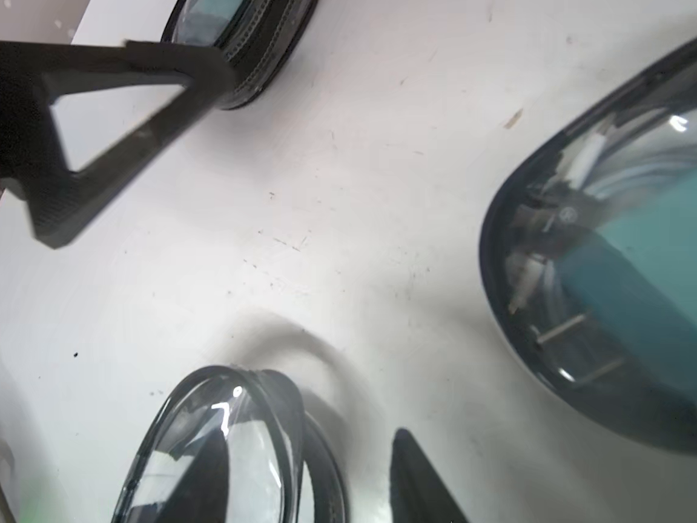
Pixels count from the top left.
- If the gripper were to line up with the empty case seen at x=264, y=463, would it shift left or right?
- left
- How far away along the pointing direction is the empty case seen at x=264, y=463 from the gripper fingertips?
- about 0.025 metres
